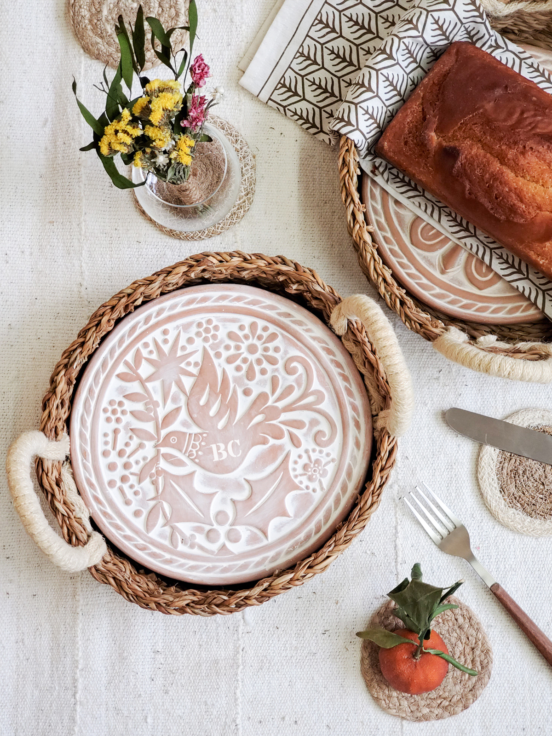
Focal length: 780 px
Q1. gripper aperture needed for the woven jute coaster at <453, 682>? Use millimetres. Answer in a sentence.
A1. The woven jute coaster at <453, 682> has a width of 103 mm.

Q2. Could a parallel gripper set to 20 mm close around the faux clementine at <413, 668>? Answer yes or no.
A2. no

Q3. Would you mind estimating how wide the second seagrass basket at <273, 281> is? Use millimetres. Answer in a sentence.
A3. The real width of the second seagrass basket at <273, 281> is roughly 306 mm.

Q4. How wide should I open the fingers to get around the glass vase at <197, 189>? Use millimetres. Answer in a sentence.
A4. Side to side, the width of the glass vase at <197, 189> is about 84 mm.

